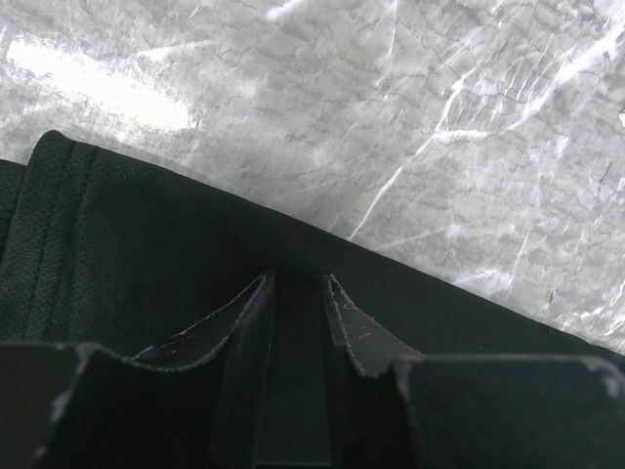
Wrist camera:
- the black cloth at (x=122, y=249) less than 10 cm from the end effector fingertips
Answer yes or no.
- Yes.
